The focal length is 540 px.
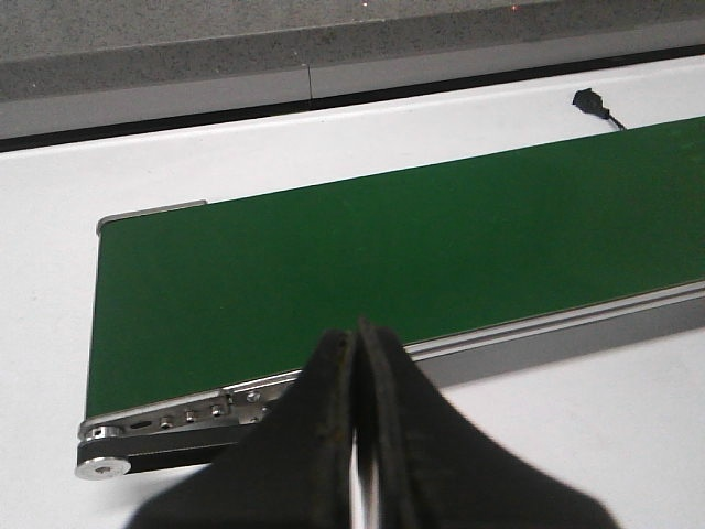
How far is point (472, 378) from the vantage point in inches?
15.30

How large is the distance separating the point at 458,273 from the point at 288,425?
297mm

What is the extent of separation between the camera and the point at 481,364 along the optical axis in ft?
1.231

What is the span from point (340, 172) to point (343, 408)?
0.458 metres

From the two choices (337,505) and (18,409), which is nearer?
(337,505)

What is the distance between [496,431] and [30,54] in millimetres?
504

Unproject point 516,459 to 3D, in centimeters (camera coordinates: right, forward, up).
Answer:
(2.0, 6.8, -2.7)

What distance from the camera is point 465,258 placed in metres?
0.370

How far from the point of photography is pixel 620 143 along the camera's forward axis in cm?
44.1

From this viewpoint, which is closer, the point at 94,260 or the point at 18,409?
the point at 18,409

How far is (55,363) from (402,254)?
266 mm

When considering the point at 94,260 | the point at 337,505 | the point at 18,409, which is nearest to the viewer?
the point at 337,505

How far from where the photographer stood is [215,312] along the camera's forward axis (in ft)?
1.136

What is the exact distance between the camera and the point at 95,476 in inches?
11.68

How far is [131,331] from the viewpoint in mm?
338

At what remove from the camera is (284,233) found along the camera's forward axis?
387mm

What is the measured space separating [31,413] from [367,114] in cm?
40.8

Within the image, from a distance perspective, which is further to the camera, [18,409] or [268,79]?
[268,79]

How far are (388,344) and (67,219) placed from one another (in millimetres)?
472

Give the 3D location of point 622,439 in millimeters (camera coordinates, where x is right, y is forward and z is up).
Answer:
(178, 361, -132)

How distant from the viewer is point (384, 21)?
525mm

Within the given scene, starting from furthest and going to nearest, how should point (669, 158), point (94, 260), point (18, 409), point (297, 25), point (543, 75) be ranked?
point (543, 75), point (297, 25), point (94, 260), point (669, 158), point (18, 409)

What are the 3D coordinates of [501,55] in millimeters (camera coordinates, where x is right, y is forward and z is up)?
(163, 595, 202)
